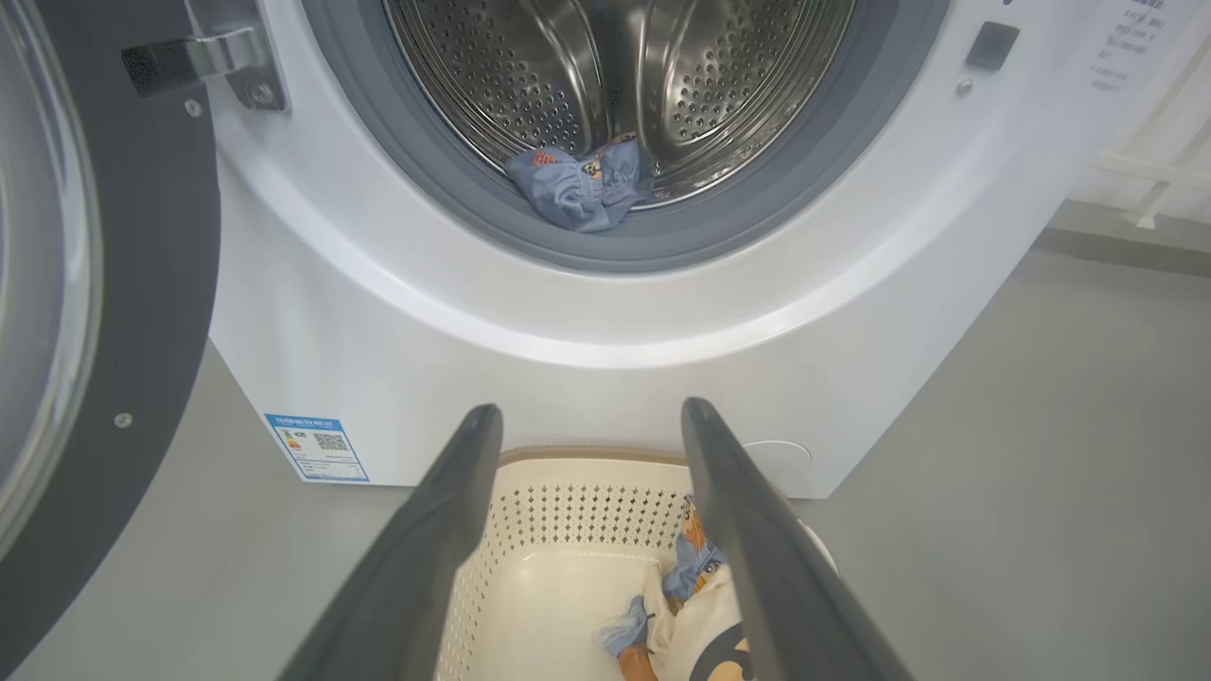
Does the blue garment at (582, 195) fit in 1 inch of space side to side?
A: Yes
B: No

B

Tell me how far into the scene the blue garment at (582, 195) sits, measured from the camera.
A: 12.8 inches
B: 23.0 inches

A

